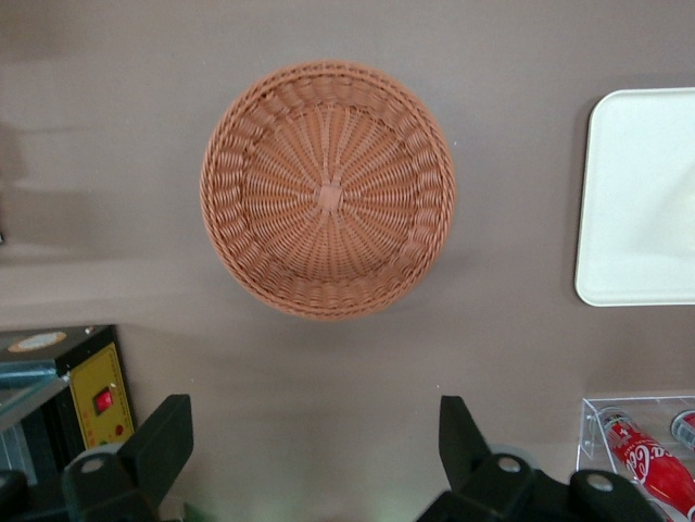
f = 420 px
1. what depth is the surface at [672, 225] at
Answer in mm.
The camera is 529 millimetres from the surface at [672, 225].
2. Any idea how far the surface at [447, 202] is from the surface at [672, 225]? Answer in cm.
About 30.1 centimetres, straight-line.
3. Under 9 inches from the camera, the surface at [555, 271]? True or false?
False
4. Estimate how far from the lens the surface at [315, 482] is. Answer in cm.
It's about 62.9 centimetres away.
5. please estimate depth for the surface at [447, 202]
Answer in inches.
Somewhere near 19.0 inches.
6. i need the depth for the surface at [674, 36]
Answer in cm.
I'd say 48.4 centimetres.
